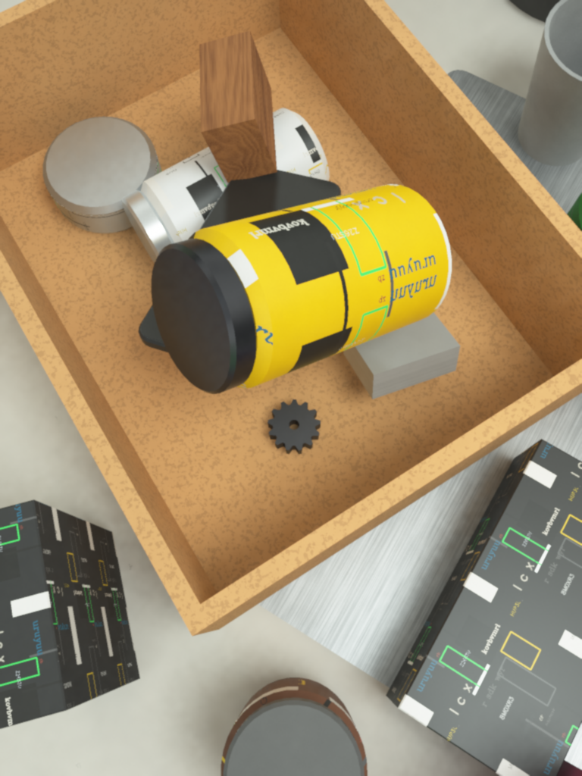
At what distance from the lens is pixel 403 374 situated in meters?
0.455

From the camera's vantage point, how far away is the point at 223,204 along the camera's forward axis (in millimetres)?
456

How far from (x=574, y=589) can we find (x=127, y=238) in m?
0.393

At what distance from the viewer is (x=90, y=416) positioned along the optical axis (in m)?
0.379

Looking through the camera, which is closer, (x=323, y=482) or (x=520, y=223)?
(x=520, y=223)

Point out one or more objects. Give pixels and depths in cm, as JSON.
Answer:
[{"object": "block", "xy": [405, 357], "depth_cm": 45.2}, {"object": "can", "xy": [98, 171], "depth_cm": 52.0}]

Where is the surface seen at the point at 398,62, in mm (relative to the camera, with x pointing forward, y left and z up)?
(465, -70, 213)

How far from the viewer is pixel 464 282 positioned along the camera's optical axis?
0.528 meters

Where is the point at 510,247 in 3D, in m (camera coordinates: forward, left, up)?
(0.464, -0.144, 0.092)

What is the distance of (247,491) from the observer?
48.4 centimetres

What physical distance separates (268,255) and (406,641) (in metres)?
0.274

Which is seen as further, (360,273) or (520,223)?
(520,223)

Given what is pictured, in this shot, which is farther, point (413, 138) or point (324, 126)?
point (324, 126)

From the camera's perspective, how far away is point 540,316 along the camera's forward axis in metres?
0.477

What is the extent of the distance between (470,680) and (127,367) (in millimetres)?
304

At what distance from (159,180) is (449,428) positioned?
263 millimetres

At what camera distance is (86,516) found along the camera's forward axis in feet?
1.588

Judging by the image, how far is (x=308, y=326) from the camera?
334 mm
